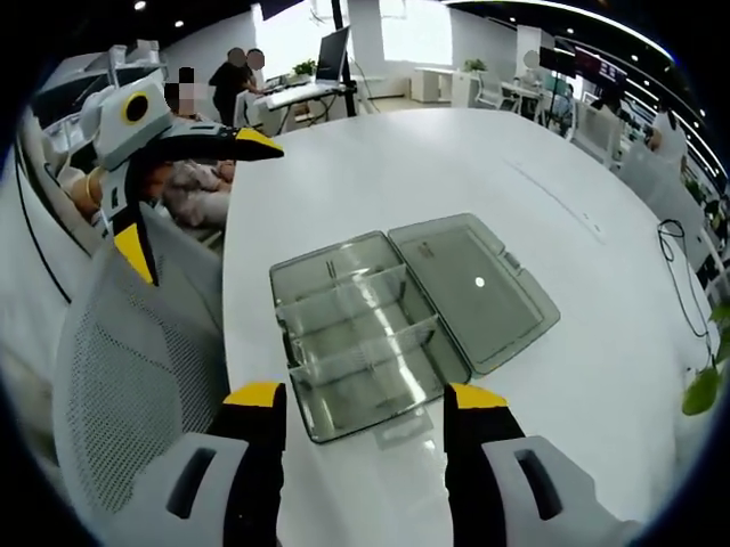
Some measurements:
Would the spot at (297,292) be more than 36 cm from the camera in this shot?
No.
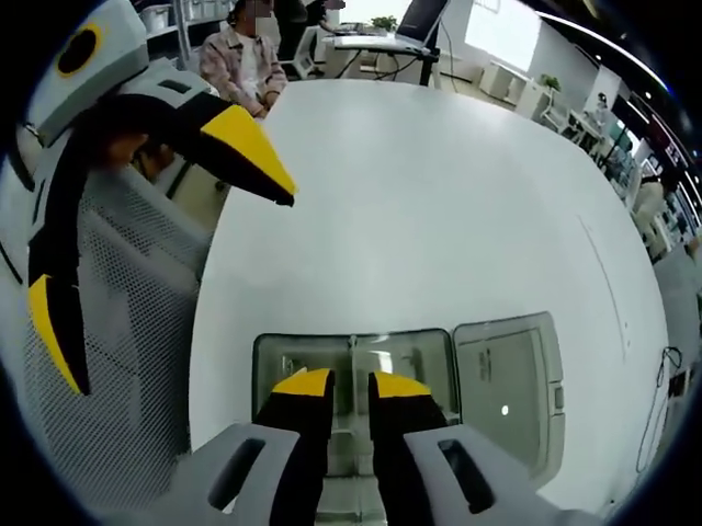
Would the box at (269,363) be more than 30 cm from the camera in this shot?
No.
